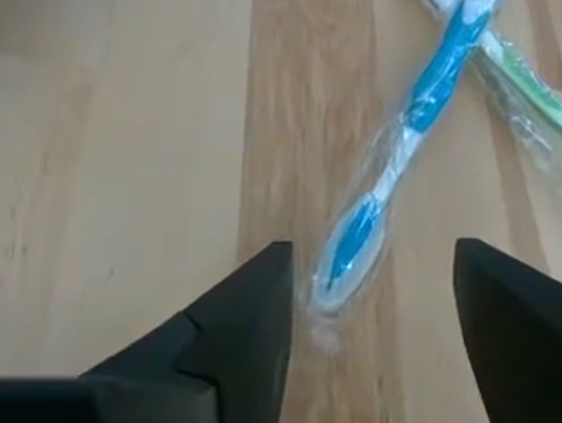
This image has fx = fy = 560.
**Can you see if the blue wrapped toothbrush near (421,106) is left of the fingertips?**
No

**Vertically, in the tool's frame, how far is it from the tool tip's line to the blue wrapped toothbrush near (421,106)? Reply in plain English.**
The up/down move of the end effector in its own frame that lines it up with the blue wrapped toothbrush near (421,106) is 0.010 m up.

